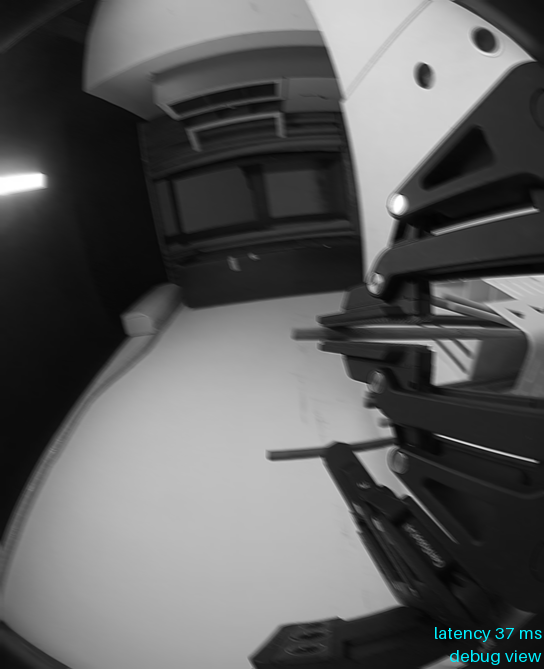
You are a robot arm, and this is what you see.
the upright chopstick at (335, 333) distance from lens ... 0.12 m
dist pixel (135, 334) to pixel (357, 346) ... 2.40 m
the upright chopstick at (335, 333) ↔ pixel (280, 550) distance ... 0.81 m
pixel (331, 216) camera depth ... 3.00 m
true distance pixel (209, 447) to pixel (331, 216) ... 3.04 m
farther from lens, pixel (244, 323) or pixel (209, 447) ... pixel (244, 323)
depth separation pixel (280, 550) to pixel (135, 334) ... 1.57 m
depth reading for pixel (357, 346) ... 0.09 m
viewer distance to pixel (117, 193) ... 2.21 m
